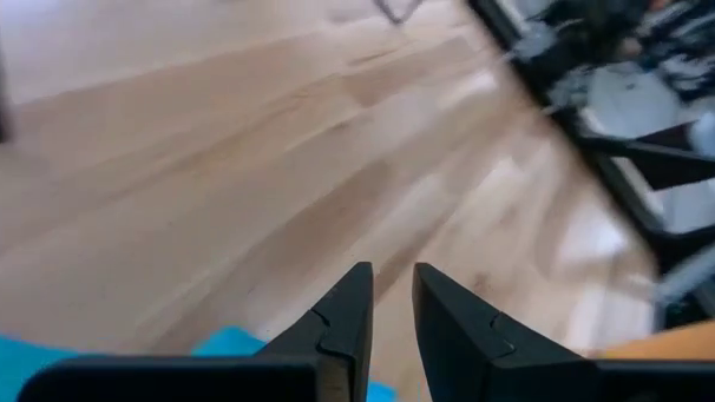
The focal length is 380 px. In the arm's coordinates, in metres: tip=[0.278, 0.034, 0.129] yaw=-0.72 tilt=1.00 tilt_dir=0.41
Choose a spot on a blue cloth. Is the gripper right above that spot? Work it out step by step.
Blue cloth: pixel (15, 358)
Spot straight below the gripper: (238, 355)
Error right in the picture ~ -0.097 m
Error up in the picture ~ -0.011 m
Picture right, in the arm's axes = (cos(yaw), sin(yaw)) = (cos(-0.72), sin(-0.72)) = (0.752, -0.659)
Picture up, in the arm's axes = (-sin(yaw), cos(yaw)) = (0.659, 0.752)
Move = error right * picture right + error up * picture up = -0.097 * (0.752, -0.659) + (-0.011) * (0.659, 0.752) = (-0.080, 0.056) m
Goal = tip + move = (0.278, 0.034) + (-0.080, 0.056) = (0.198, 0.090) m
Distance to move = sqrt((-0.080)**2 + 0.056**2) = 0.098 m
Lined up (within 0.02 m)? 0.098 >= 0.02, so no
